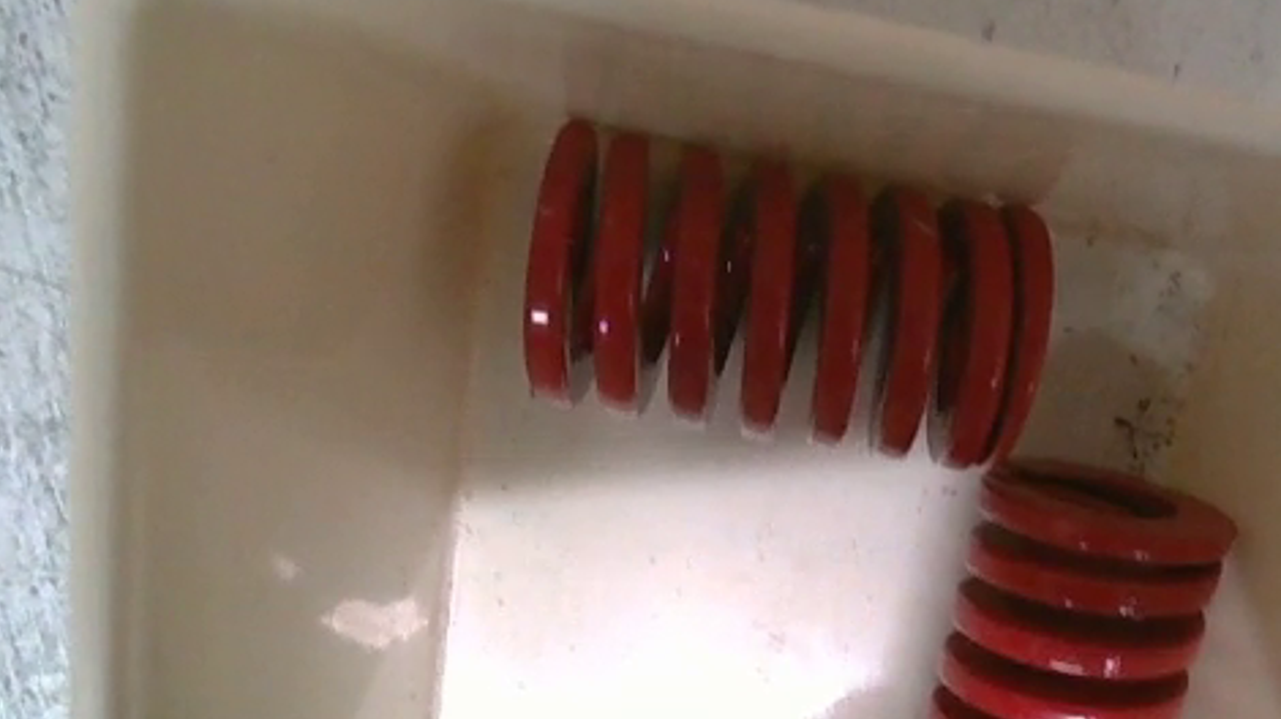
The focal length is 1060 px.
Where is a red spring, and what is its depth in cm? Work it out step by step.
Pixel: (647, 279)
Opposite edges: (530, 254), (1045, 348)
Size in pixels = √((1045 − 530)² + (348 − 254)²) = 524 px
Physical size ≈ 5.2 cm
Distance from the camera = focal length × physical size ÷ size in pixels = 1060 × 5.2 ÷ 524 = 10.5 cm
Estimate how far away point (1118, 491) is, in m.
0.130
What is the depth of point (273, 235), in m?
0.077
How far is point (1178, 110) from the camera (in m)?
0.063
